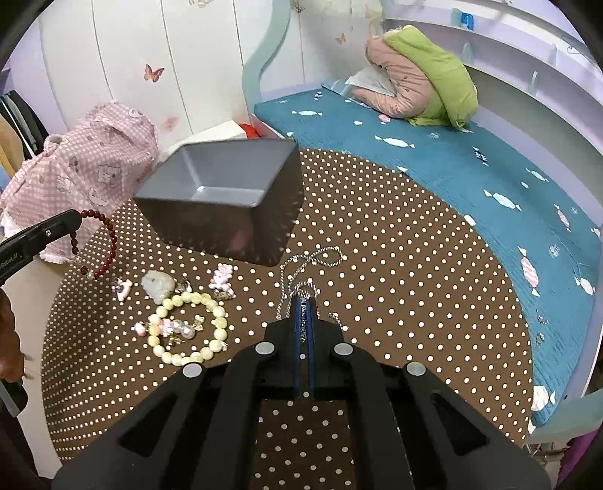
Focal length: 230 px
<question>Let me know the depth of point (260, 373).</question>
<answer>6.7 cm.</answer>
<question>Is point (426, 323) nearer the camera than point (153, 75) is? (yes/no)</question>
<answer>Yes.</answer>
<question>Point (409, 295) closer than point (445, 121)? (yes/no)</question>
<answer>Yes.</answer>
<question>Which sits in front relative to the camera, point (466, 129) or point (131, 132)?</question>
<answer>Point (131, 132).</answer>
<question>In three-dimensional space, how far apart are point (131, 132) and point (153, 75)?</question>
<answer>42.8 cm.</answer>
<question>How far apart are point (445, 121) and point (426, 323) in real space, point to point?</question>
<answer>127.3 cm.</answer>
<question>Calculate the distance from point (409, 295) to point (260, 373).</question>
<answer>13.9 cm.</answer>
